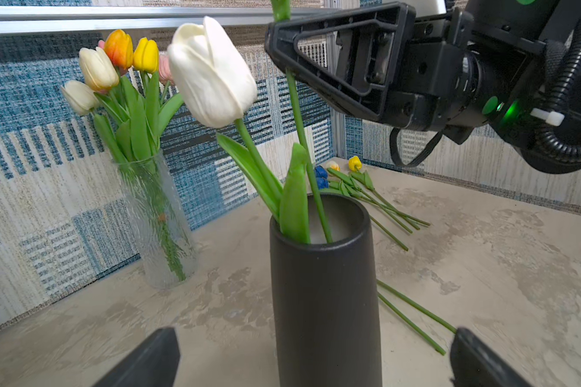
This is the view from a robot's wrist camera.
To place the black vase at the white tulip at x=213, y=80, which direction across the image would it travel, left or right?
Left.
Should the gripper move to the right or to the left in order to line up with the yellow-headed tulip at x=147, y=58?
Left.
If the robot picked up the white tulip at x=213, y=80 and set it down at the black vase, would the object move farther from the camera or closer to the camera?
Farther.
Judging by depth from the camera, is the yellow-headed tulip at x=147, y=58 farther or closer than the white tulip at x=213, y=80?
Farther.
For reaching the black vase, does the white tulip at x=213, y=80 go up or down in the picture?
Down.
